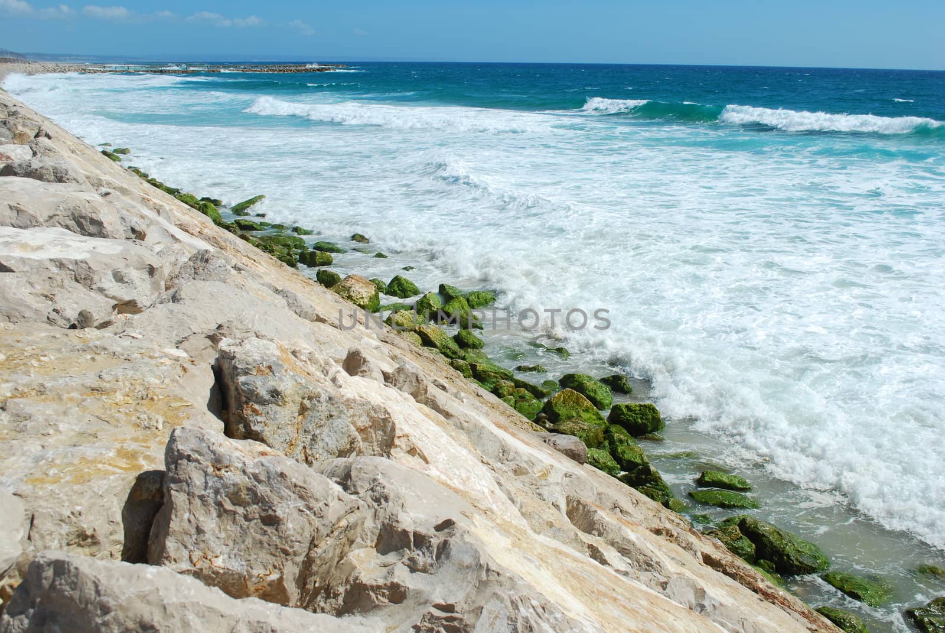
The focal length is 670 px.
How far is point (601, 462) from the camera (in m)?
6.277
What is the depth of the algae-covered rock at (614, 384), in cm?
784.8
